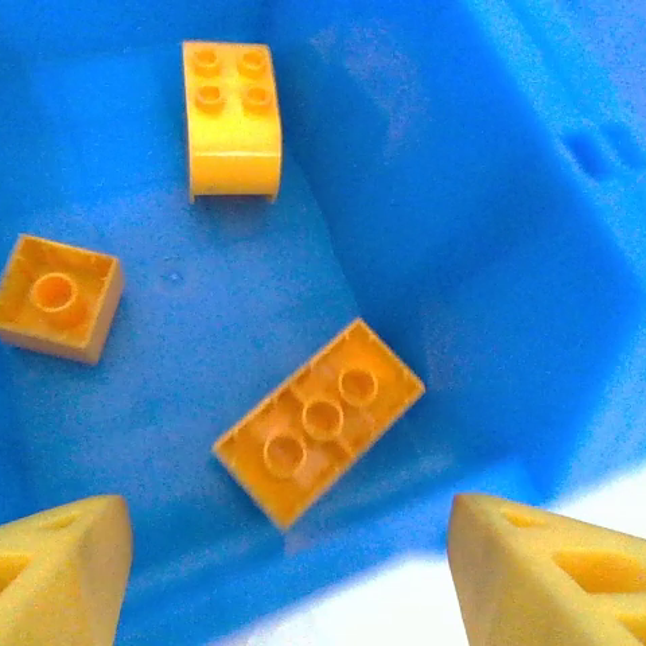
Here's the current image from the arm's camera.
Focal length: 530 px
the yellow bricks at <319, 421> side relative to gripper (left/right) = right
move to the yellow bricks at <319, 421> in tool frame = right: 0.4 inches / down: 1.0 inches / forward: 2.6 inches
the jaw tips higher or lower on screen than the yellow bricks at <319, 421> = lower
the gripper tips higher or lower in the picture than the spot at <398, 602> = higher
